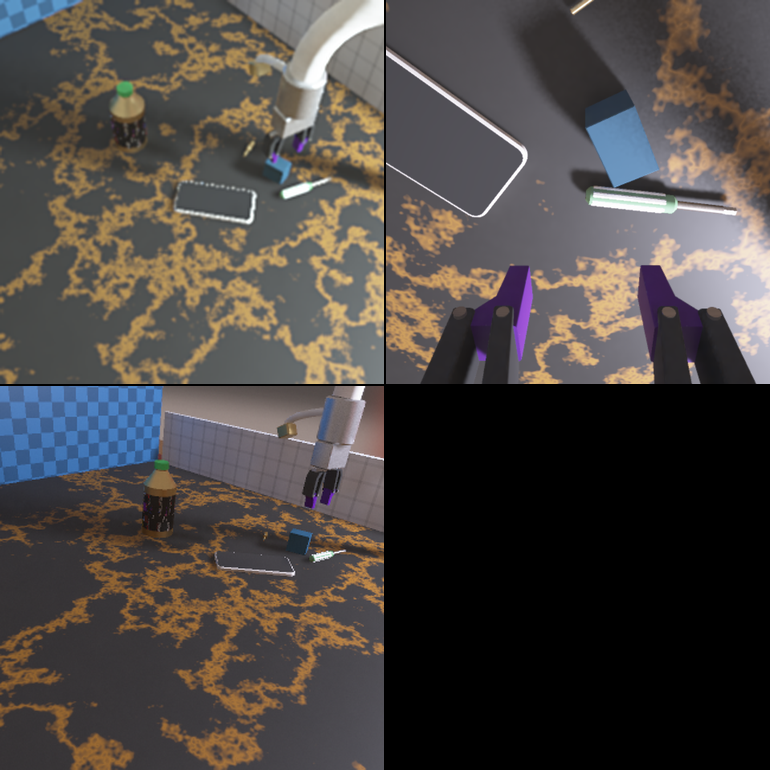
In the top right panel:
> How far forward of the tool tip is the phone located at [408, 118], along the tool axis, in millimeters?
Estimated 112 millimeters.
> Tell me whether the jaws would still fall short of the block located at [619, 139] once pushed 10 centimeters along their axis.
no
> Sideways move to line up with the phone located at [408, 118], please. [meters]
Approximately 0.120 meters to the left.
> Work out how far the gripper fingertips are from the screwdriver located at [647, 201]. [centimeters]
Around 11.7 centimeters, I'd say.
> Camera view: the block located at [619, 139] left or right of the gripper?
right
